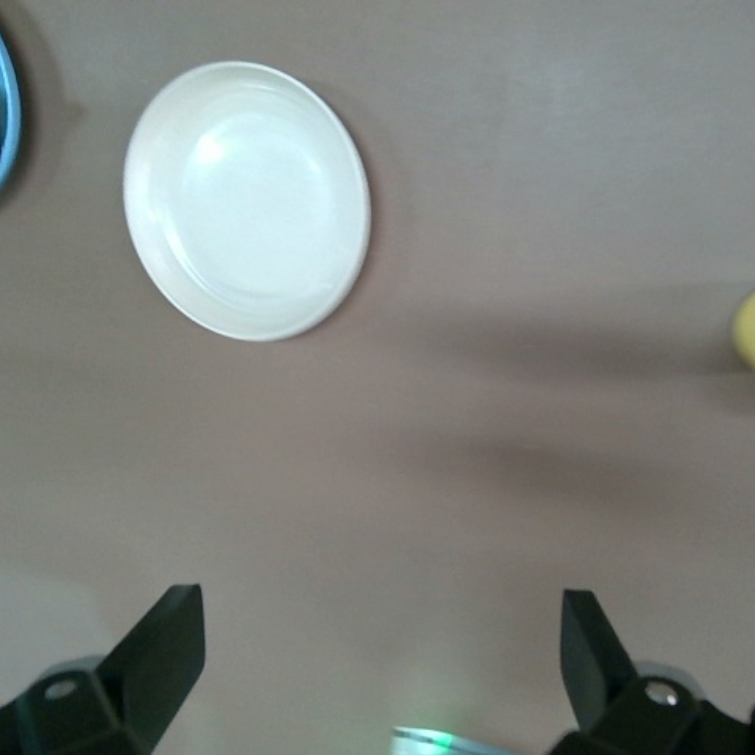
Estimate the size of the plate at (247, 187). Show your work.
Physical span ≈ 20.0 cm
Edges: (246, 63), (246, 338)
Span in the image = 338 − 63 = 275 px
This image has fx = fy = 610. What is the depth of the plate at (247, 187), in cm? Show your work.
Distance from the camera = focal length × physical span ÷ span in the image = 610 × 20.0 ÷ 275 = 44.4 cm
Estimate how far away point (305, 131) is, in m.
0.438
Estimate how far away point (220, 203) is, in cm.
47.2
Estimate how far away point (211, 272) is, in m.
0.490
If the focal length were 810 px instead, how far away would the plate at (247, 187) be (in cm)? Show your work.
Distance from the camera = focal length × physical span ÷ span in the image = 810 × 20.0 ÷ 275 = 58.9 cm
